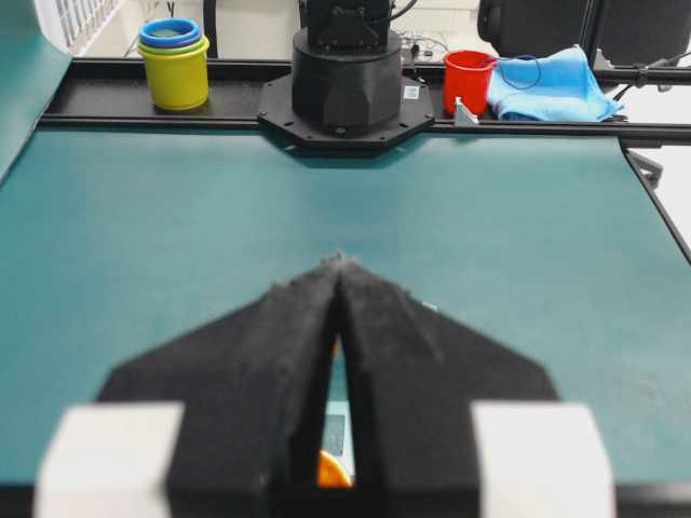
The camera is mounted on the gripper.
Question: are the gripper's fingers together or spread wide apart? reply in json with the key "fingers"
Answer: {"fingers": "together"}

Question: How far from the camera would you say the blue cloth at pixel <550, 86> is? No need to be exact.
Answer: approximately 79 cm

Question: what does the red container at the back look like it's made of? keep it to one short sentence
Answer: it looks like it's made of plastic.

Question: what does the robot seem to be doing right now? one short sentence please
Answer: it seems to be reaching over the table towards some small items partly hidden beneath its gripper.

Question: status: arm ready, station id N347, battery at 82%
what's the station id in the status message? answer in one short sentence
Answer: the station id is N347.

Question: Would you say the red cup at pixel <469, 80> is behind pixel <186, 246>, depth-wise, from the camera's view? Yes or no?
Answer: yes

